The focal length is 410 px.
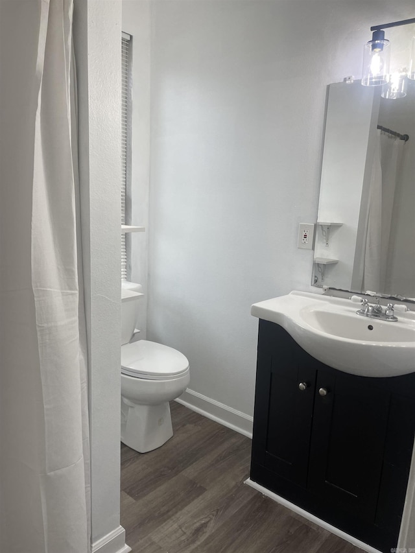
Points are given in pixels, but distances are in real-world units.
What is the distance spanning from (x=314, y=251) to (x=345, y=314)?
1.25 ft

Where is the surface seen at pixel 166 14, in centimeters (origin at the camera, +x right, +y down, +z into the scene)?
(-25, -160, 248)

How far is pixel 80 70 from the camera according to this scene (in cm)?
122

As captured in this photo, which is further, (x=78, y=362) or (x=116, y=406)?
(x=116, y=406)

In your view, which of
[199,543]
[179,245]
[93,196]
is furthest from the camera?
[179,245]

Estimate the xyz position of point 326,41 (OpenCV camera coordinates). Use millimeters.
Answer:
(539, -1063, 1846)

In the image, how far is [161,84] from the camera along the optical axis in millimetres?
2580

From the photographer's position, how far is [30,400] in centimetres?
114

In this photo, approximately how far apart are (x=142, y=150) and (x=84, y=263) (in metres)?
1.55

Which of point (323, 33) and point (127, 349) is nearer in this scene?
point (323, 33)

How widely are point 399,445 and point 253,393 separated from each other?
975mm

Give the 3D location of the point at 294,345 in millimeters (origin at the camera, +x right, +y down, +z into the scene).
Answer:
(367, 292, 1714)

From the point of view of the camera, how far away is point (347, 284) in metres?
1.89

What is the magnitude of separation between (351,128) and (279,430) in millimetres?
1379

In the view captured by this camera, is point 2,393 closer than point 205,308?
Yes

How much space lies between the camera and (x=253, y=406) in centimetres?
235

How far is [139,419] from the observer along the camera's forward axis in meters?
2.17

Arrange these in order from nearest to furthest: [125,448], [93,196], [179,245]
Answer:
[93,196] → [125,448] → [179,245]

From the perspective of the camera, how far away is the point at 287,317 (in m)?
1.64

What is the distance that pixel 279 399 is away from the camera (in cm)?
180

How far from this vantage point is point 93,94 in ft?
4.06

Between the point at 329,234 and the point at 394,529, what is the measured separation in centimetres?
122

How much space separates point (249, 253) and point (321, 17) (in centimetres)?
116
